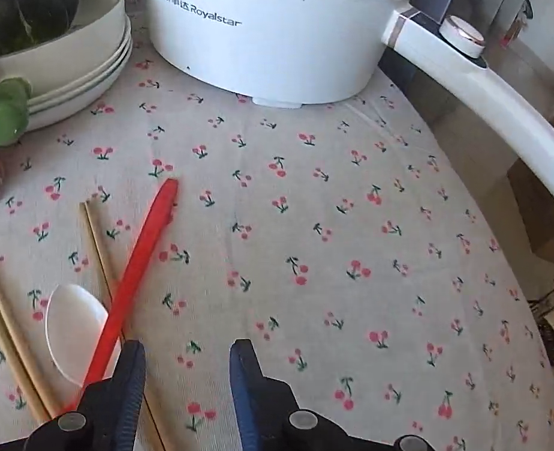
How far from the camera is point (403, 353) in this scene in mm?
211

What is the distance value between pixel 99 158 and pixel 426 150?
27.9 centimetres

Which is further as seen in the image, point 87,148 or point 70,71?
point 87,148

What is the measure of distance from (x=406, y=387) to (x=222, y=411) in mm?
112

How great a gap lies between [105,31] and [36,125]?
8.2 centimetres

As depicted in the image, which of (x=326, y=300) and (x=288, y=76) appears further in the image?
(x=288, y=76)

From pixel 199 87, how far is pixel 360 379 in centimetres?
24.6

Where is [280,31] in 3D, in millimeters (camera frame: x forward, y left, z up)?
(224, -9, 129)

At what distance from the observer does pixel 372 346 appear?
20.8 centimetres

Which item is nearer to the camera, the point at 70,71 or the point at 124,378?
the point at 124,378

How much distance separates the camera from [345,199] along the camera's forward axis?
261 millimetres

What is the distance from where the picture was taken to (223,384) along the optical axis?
0.17 metres

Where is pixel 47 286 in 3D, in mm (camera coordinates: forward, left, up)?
(172, 125, -32)

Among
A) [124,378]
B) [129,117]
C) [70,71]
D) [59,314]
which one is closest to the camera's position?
[124,378]

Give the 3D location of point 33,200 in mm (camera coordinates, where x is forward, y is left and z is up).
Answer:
(195, 152, 19)

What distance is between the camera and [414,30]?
0.23m

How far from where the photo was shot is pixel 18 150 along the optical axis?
211mm

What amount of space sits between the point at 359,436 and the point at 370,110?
0.885 ft

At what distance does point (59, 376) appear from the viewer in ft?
0.49

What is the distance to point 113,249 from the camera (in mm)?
195

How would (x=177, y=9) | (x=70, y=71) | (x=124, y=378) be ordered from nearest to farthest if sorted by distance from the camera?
(x=124, y=378) → (x=70, y=71) → (x=177, y=9)

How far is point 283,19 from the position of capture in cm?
21.5
